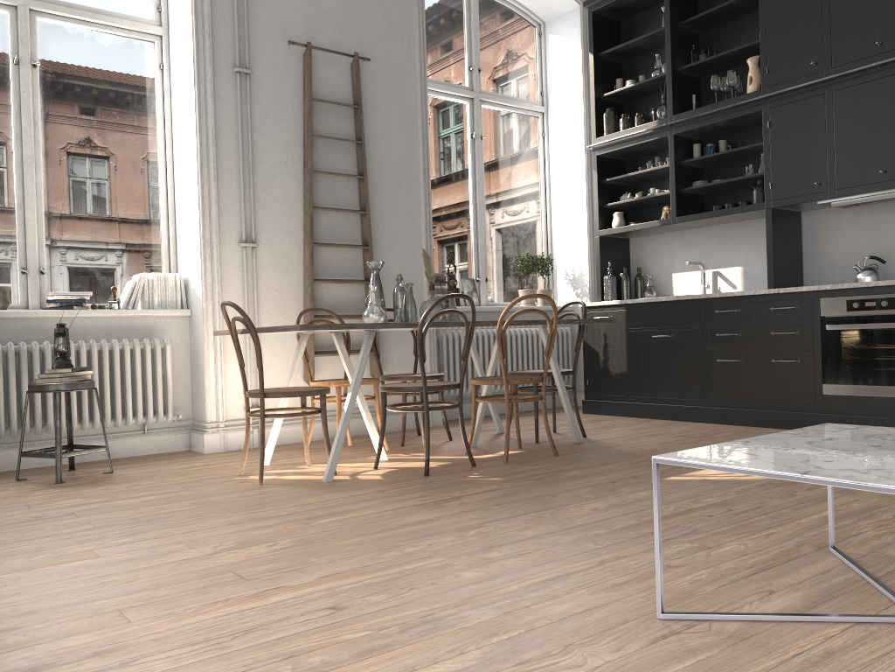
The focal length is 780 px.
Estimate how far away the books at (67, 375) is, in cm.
432.8
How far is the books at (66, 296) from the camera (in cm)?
482.8
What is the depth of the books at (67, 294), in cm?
485.6
